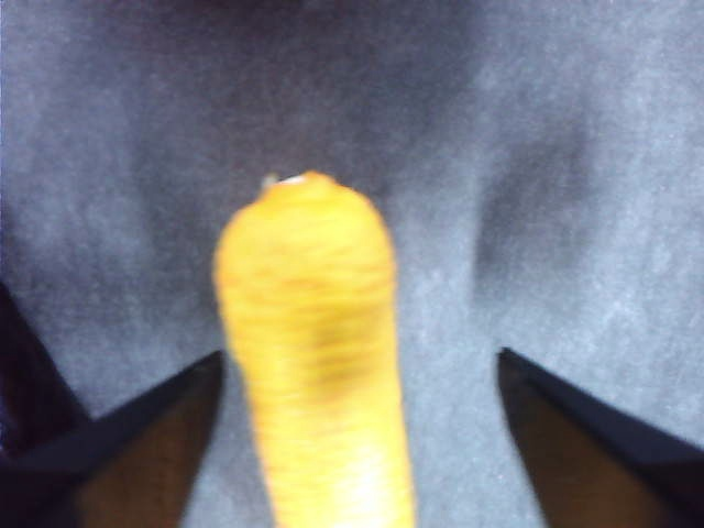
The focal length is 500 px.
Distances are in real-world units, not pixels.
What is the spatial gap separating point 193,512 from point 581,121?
174 millimetres

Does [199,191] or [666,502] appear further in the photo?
[199,191]

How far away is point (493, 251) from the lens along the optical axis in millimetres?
162

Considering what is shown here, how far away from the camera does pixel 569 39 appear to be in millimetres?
157

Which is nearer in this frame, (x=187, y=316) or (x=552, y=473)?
(x=552, y=473)

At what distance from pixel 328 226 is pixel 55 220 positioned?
79 mm

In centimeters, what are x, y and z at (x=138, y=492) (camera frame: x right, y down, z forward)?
(-4.4, 4.5, 10.1)

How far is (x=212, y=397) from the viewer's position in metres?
0.129

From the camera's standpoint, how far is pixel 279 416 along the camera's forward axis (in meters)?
0.121

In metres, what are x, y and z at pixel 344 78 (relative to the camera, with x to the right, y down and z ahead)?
(-0.005, -0.055, 0.147)

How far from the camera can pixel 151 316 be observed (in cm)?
14.6

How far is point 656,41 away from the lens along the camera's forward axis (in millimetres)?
162

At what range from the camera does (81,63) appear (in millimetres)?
134

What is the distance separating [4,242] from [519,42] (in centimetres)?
16.0

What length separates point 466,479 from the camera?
0.172 metres

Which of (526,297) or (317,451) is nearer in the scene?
(317,451)

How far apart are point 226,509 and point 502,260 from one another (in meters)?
0.119

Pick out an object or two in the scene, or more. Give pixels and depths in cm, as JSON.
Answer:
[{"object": "corn", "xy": [312, 363], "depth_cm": 11.7}]
